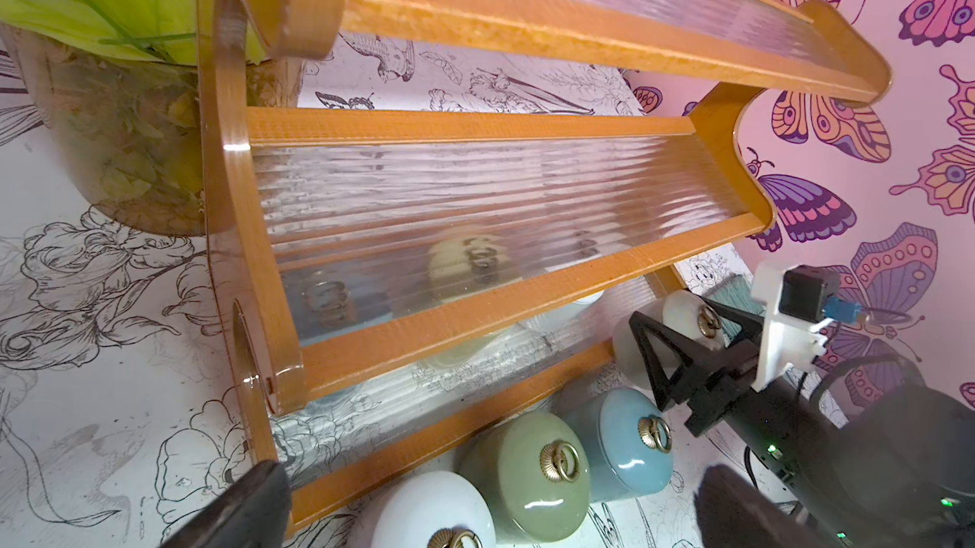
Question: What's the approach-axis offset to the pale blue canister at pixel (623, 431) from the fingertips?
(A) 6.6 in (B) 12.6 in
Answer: A

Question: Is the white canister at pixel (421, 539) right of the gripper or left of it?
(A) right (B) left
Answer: B

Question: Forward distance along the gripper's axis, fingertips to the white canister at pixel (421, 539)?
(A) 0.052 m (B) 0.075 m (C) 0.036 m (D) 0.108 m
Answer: B

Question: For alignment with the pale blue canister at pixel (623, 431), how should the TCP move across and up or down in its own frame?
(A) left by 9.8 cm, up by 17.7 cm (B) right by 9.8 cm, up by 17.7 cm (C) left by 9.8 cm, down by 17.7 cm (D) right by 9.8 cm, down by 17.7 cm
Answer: D

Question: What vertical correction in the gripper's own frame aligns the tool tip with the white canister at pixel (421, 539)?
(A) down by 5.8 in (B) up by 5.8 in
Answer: A

